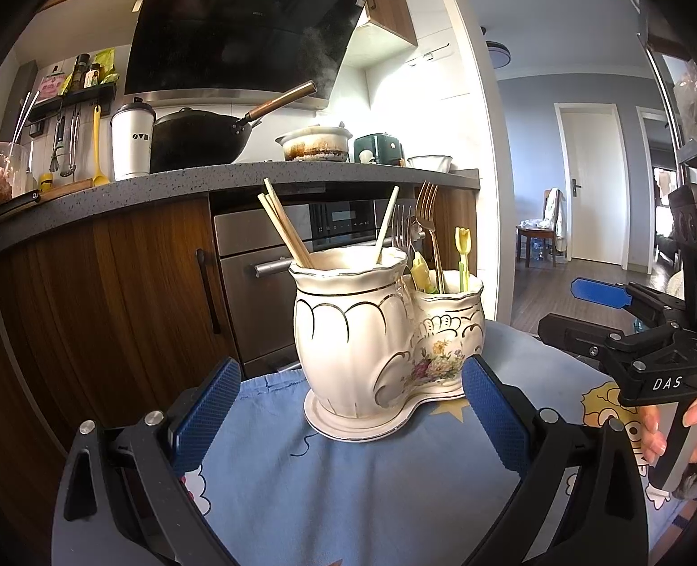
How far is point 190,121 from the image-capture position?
0.47 meters

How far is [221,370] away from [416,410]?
203 millimetres

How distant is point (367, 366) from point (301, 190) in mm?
467

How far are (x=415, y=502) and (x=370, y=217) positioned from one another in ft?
2.02

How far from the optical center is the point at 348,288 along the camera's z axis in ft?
0.55

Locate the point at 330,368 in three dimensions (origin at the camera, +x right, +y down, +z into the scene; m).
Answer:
(-0.012, 0.057, 0.178)

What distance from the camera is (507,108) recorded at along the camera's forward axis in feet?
8.75

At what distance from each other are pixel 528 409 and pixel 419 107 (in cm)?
139.5

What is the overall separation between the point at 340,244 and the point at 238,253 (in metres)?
0.24

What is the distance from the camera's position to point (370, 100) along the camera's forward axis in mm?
1305

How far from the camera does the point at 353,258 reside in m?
0.23

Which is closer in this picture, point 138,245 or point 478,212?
point 138,245

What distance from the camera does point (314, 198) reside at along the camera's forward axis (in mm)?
590

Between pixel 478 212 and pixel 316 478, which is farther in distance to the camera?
pixel 478 212

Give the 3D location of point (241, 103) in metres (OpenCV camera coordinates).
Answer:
(-0.440, -0.738, 0.893)

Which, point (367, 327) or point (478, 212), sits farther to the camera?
point (478, 212)

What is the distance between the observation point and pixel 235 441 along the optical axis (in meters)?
0.20

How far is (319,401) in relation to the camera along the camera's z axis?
8.56 inches

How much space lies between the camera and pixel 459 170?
3.460 ft

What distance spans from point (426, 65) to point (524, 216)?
2772mm

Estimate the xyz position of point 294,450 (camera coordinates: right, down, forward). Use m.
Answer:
(-0.045, 0.138, 0.195)

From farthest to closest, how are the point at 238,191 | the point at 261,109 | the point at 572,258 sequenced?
the point at 572,258 > the point at 261,109 > the point at 238,191

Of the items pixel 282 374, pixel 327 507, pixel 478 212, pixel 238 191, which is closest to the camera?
pixel 327 507
